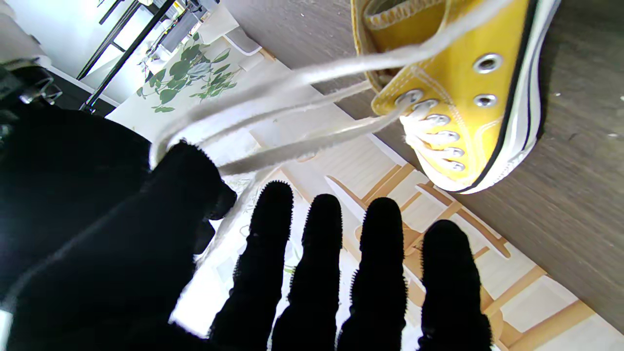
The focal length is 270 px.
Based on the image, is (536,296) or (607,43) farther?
(536,296)

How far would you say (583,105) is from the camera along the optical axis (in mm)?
115

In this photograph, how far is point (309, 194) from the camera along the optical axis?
459mm

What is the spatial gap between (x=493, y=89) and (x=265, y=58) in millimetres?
667

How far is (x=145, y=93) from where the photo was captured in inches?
33.15

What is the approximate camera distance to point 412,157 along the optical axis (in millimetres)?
396

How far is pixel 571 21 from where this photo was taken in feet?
0.318

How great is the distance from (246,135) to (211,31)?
462mm

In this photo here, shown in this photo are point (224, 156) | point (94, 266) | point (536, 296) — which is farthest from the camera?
point (224, 156)

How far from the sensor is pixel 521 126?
0.125m

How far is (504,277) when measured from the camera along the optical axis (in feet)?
1.002

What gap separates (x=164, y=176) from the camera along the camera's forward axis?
6.9 cm

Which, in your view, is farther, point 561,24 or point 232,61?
point 232,61

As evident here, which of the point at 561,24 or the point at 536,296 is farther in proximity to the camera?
the point at 536,296

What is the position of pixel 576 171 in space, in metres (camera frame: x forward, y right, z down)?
(0.147, 0.154, -0.010)

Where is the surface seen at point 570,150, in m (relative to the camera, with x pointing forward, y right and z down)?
(0.140, 0.143, -0.020)

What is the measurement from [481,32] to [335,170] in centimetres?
37.6

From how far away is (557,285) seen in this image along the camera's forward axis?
0.281 m

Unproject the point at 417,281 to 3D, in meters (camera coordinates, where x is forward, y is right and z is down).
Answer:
(0.347, 0.150, 0.120)

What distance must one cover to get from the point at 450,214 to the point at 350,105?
0.240 meters

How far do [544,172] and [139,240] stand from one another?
0.224 m

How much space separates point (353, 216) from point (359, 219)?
1.0cm

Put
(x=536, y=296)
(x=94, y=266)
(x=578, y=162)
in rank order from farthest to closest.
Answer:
(x=536, y=296), (x=578, y=162), (x=94, y=266)
